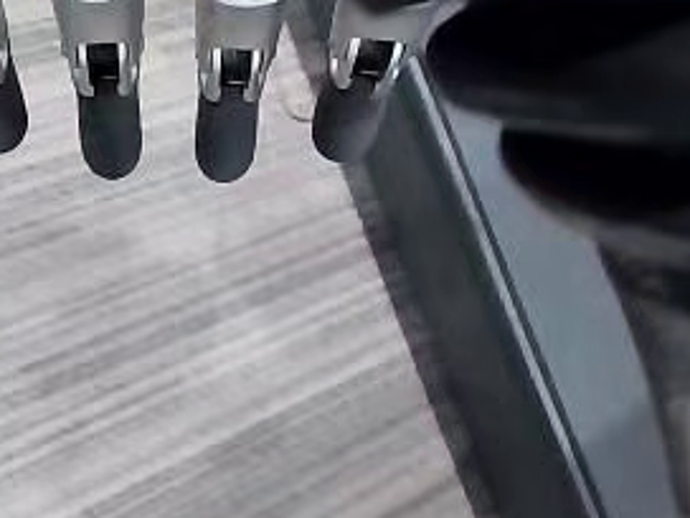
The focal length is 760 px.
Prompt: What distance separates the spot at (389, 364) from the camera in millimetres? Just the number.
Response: 704

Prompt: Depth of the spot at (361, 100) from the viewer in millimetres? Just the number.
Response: 158

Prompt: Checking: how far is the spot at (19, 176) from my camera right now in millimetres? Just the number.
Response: 566

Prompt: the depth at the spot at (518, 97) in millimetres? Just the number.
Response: 79

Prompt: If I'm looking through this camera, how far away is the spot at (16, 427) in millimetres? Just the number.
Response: 524

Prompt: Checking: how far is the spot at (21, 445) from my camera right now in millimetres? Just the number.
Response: 524

